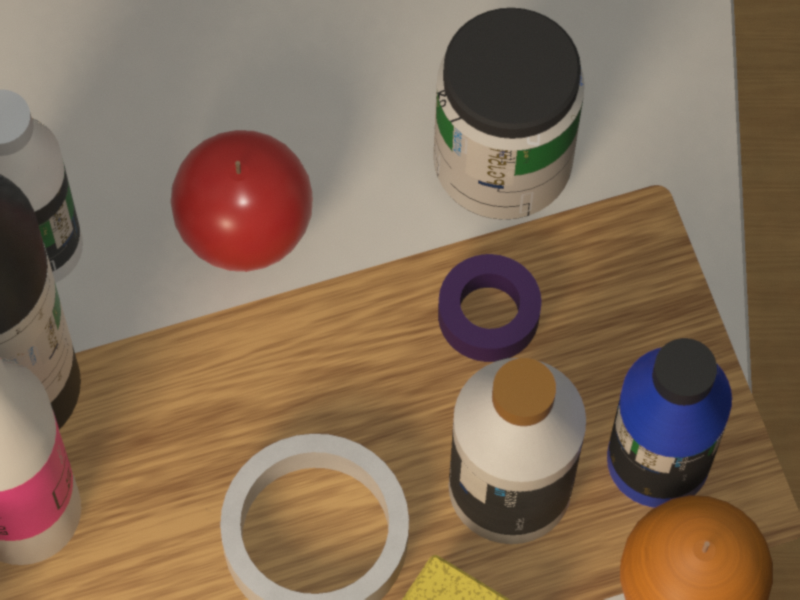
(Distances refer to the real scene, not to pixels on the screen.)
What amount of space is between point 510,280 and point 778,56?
856 mm

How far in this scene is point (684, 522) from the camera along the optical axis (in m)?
1.270

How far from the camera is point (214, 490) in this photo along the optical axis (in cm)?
134.6

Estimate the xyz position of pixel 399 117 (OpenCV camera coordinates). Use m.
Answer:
(0.000, -0.102, 1.434)

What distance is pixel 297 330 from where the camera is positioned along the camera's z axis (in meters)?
1.382

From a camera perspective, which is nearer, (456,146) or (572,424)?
(572,424)

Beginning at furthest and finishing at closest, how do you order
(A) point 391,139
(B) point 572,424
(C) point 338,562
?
(A) point 391,139
(C) point 338,562
(B) point 572,424

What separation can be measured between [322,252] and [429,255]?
0.058 meters

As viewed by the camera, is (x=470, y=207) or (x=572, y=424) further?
(x=470, y=207)

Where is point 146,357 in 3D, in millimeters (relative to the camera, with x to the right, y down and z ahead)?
(-135, 31, 1375)

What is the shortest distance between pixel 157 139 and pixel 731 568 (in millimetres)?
405

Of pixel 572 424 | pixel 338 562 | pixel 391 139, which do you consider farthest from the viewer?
pixel 391 139

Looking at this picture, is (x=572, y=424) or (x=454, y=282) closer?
(x=572, y=424)

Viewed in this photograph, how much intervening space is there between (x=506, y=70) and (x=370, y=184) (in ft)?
0.430

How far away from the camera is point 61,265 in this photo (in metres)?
1.379

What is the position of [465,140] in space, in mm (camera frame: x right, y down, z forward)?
(34, -83, 1333)

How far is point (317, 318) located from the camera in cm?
138.5

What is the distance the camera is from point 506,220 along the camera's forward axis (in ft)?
4.623

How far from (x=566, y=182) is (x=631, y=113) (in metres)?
0.062

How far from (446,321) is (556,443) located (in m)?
0.146

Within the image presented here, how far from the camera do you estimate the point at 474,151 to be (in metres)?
1.338

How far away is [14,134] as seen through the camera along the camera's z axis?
4.124 feet

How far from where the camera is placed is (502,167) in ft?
4.411
